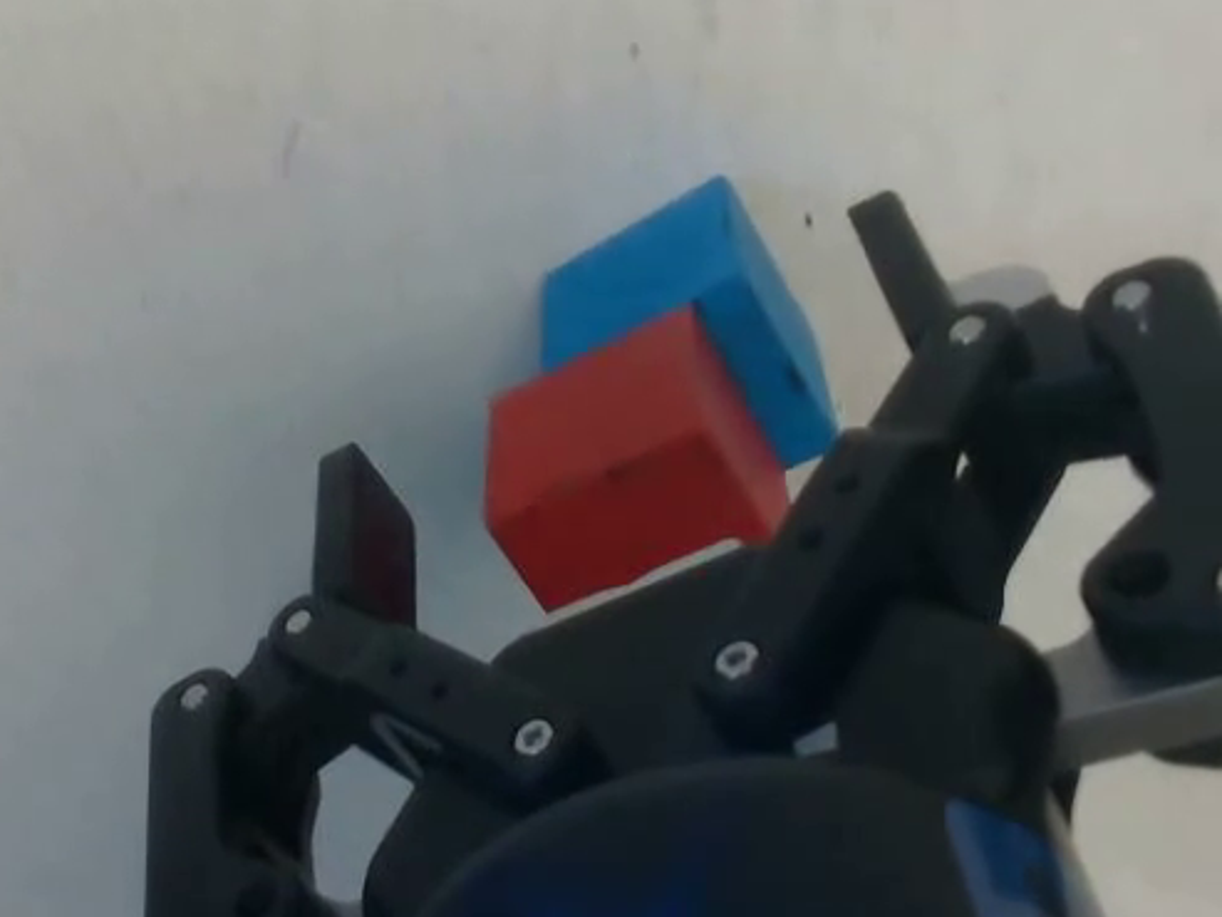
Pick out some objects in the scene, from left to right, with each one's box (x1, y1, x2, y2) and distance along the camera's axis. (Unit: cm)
1. red cube: [486, 307, 788, 610]; 28.2 cm
2. blue cube: [543, 176, 838, 466]; 32.9 cm

